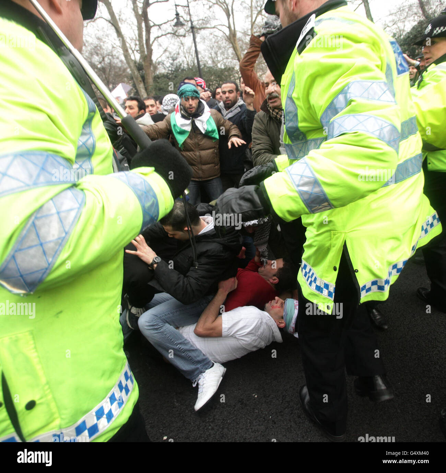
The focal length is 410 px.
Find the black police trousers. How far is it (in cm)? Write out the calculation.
Location: (336, 347)
Edges: (330, 433), (344, 245)
Size in pixels = √((344 − 330)² + (433 − 245)²) = 189 px
Actual size ≈ 67.1 cm
Distance = focal length × actual size ÷ size in pixels = 410 × 67.1 ÷ 189 = 145.6 cm
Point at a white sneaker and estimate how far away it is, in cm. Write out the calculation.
Location: (208, 384)
Edges: (195, 409), (219, 363)
Size in pixels = √((219 − 195)² + (409 − 363)²) = 52 px
Actual size ≈ 23.8 cm
Distance = focal length × actual size ÷ size in pixels = 410 × 23.8 ÷ 52 = 187.7 cm
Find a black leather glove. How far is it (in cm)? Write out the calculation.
Location: (165, 165)
Edges: (145, 149), (188, 183)
Size in pixels = √((188 − 145)² + (183 − 149)²) = 55 px
Actual size ≈ 13.9 cm
Distance = focal length × actual size ÷ size in pixels = 410 × 13.9 ÷ 55 = 103.6 cm
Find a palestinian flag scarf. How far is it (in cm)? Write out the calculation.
Location: (186, 122)
Edges: (170, 123), (214, 122)
Size in pixels = √((214 − 170)² + (123 − 122)²) = 44 px
Actual size ≈ 34.1 cm
Distance = focal length × actual size ÷ size in pixels = 410 × 34.1 ÷ 44 = 317.8 cm
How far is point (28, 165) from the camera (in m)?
0.760
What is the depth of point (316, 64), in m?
1.050
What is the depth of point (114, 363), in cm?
98.5
